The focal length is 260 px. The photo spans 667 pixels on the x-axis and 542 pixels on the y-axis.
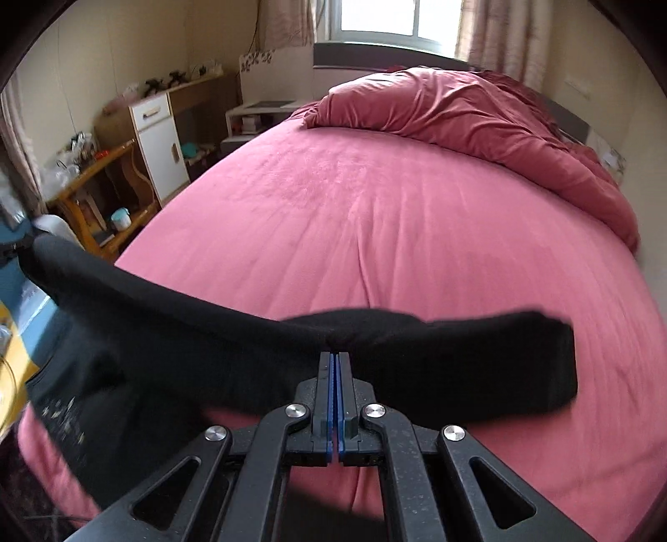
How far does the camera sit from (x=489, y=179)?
63.2cm

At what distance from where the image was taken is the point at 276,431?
0.230 feet

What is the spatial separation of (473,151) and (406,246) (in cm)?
61.9

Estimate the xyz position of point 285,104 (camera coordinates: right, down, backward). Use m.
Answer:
(-0.281, -1.154, -1.276)

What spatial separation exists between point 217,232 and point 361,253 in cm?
26.3

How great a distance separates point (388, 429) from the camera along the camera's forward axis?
71 mm

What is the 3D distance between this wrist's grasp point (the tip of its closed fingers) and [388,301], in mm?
231

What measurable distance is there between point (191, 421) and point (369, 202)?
477 mm

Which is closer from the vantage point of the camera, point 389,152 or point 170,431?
point 170,431

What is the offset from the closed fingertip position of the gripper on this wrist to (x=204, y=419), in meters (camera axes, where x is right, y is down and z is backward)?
(-0.134, 0.099, -0.094)

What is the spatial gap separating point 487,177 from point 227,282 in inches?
30.74

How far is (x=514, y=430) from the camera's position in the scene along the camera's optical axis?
0.746 ft

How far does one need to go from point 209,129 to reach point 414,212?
193.8 centimetres

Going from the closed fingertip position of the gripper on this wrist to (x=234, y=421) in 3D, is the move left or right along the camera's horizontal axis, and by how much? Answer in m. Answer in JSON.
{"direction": "left", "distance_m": 0.096}

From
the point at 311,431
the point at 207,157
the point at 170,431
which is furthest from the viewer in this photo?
the point at 207,157

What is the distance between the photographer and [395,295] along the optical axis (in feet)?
1.159

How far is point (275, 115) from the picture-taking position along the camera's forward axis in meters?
1.396

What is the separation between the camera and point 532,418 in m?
0.233

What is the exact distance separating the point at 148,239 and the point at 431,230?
1.905ft

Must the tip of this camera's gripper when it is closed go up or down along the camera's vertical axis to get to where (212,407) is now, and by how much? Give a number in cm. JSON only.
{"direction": "down", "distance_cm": 7.9}

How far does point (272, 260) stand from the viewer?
0.389m

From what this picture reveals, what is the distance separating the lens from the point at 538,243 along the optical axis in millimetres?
453

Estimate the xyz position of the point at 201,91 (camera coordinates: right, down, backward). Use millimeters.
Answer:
(-913, -1412, -1233)

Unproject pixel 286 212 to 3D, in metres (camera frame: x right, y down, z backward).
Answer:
(-0.085, -0.148, -0.469)

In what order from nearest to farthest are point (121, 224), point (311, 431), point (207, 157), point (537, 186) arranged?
point (311, 431), point (537, 186), point (121, 224), point (207, 157)

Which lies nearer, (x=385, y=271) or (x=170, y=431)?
(x=170, y=431)
